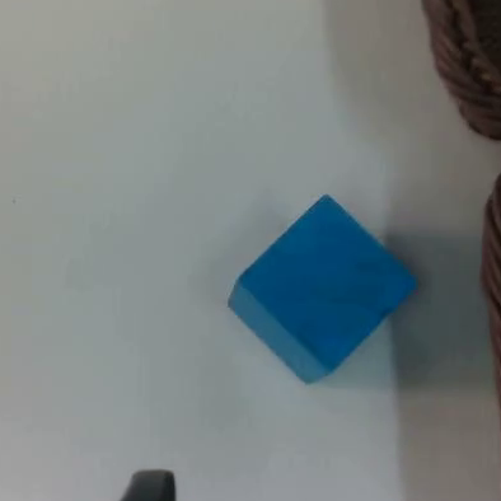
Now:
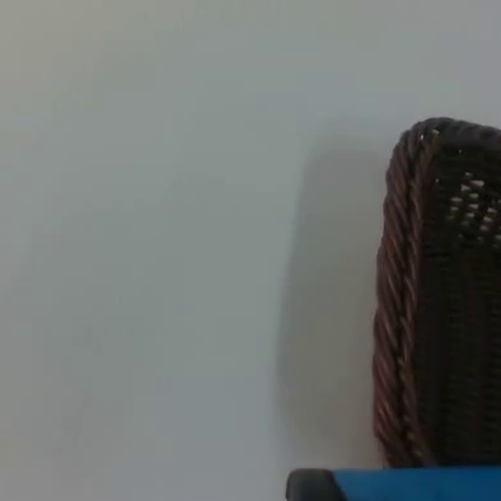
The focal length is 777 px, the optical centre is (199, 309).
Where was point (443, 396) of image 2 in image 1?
out of view
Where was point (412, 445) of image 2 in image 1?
[482, 67]
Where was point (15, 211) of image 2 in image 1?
out of view
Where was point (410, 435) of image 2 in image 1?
[478, 58]
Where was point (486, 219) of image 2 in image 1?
out of view
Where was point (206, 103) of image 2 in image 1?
out of view
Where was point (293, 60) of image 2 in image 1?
out of view
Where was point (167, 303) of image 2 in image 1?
[204, 17]
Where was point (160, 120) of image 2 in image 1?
out of view
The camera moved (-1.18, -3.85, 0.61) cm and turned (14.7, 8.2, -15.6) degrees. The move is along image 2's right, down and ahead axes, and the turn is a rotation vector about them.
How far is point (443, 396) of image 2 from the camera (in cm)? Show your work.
Same point in image 1: out of view, so can't triangulate
Depth ≈ 37.2 cm
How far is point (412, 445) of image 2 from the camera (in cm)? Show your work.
Same point in image 1: (482, 67)
Lens distortion: small
Corrected for the turn = (482, 67) rotated by (-14.7, -8.2, 15.6) degrees = (379, 340)
Parallax in y = 340 - 445 = -105 px
Pixels from centre = 340 - 309 = 31 px
Depth = (focal length × move down - pixels from centre × move ahead) / parallax = (777 × (-3.85) - 31 × 0.61) / (-105) = (-2991.45 - 18.91) / (-105) = -3010.36 / (-105) = 28.7 cm
